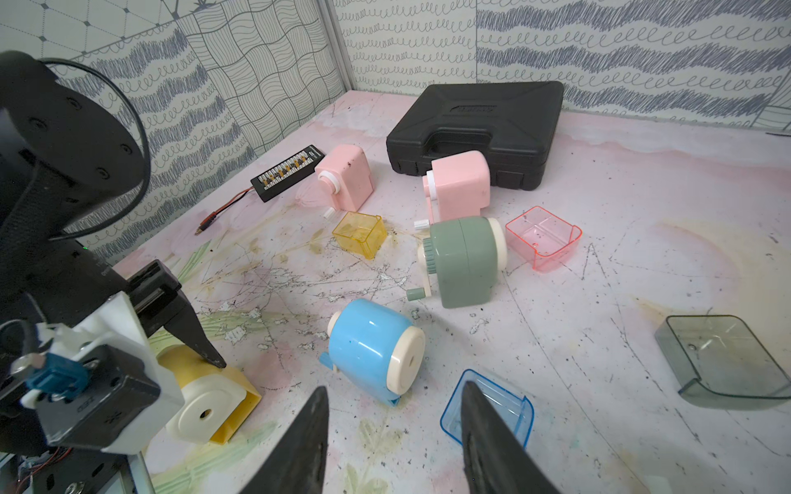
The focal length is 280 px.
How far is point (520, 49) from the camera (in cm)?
50.1
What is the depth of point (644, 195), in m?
0.337
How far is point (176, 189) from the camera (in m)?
0.577
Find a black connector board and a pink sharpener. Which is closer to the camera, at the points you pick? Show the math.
Black connector board: at (298, 167), depth ≈ 53.8 cm
Pink sharpener: at (342, 170), depth ≈ 38.9 cm
Compare the depths: 38.9 < 53.8
Closer: pink sharpener
